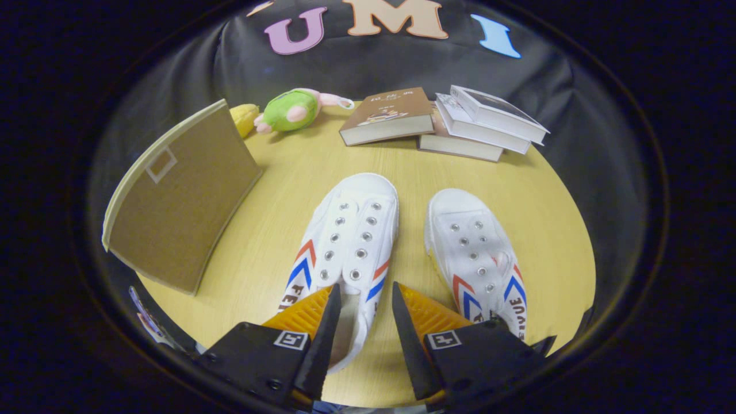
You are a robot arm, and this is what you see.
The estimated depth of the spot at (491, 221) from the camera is 0.17 m.
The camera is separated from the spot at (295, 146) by 0.35 m.
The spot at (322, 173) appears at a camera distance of 0.30 m.
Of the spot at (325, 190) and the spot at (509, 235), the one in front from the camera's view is the spot at (509, 235).
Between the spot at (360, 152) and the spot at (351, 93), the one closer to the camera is the spot at (360, 152).
